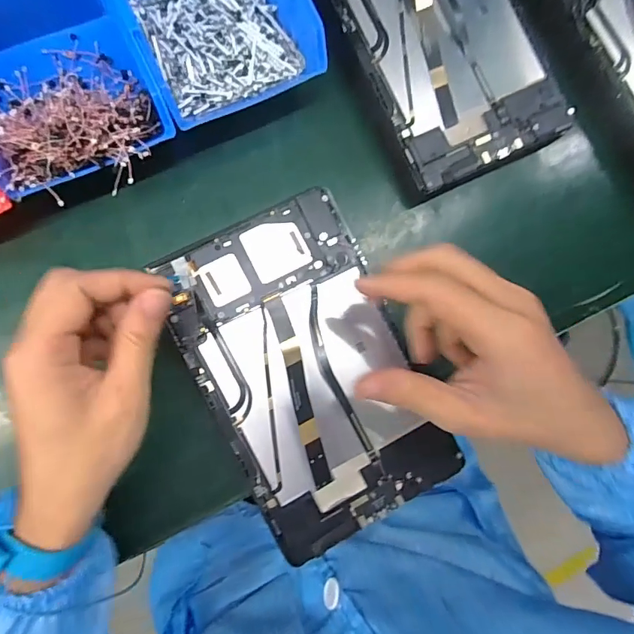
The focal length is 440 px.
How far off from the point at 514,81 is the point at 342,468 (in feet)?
1.11

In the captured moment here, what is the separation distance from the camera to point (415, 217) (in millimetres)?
376

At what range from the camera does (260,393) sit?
326 millimetres

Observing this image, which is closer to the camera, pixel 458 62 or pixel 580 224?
pixel 458 62

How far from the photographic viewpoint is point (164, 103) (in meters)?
0.30

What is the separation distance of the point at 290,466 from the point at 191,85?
11.84 inches

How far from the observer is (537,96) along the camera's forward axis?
0.37 m

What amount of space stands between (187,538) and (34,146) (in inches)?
16.20

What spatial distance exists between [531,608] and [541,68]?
1.330ft

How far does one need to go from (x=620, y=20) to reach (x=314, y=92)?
27.4 cm

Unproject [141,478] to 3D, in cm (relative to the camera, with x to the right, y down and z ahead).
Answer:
(-14.4, 13.3, 36.3)

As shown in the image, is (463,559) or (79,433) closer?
(79,433)

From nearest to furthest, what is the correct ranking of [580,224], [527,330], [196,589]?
[527,330] → [580,224] → [196,589]

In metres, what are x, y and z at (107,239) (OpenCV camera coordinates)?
(-0.162, -0.060, 0.343)

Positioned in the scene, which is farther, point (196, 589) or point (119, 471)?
point (196, 589)

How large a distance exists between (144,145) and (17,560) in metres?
0.26

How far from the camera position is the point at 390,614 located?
29.2 cm

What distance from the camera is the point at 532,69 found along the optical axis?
1.210 feet

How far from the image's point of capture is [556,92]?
14.37 inches

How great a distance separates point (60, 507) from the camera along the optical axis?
0.23m

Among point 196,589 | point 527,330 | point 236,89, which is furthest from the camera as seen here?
point 196,589

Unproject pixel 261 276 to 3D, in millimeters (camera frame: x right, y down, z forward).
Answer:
(-42, -30, 331)

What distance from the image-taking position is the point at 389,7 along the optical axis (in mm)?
356
